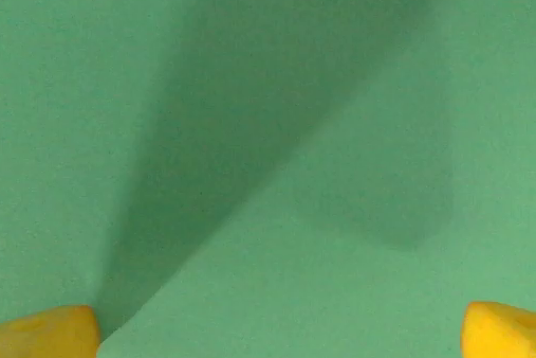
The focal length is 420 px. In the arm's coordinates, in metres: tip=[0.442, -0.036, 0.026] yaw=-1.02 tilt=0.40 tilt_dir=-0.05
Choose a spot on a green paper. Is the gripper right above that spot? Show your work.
Green paper: at (327, 114)
Where the gripper would land: (267, 309)
Gap right in the image ~ 0.014 m
Gap up in the image ~ 0.047 m
Image right, in the arm's axes = (cos(yaw), sin(yaw)) = (cos(-1.02), sin(-1.02)) = (0.523, -0.852)
Image up, in the arm's axes = (-sin(yaw), cos(yaw)) = (0.852, 0.523)
Move = gap right * image right + gap up * image up = 0.014 * (0.523, -0.852) + 0.047 * (0.852, 0.523) = (0.047, 0.013) m
New position = tip + move = (0.442, -0.036) + (0.047, 0.013) = (0.489, -0.023) m
Length of the move = sqrt(0.047**2 + 0.013**2) = 0.049 m
Lined up (within 0.02 m)? 0.049 >= 0.02, so no
